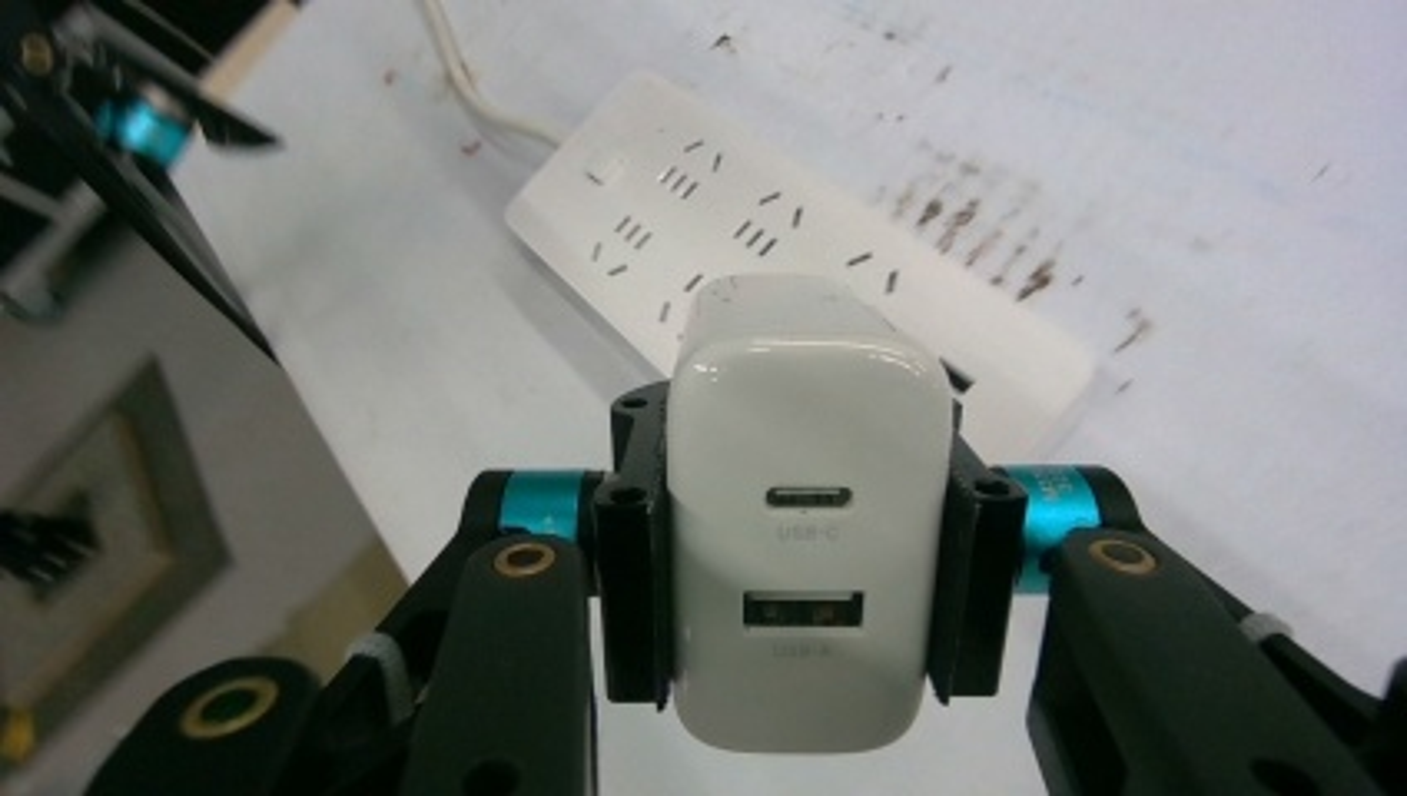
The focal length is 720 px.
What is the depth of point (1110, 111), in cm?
24.6
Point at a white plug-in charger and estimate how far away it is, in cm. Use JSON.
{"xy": [808, 426], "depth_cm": 7.7}
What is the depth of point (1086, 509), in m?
0.084
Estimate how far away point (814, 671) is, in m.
0.085
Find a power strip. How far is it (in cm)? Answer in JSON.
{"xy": [665, 207], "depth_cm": 26.5}
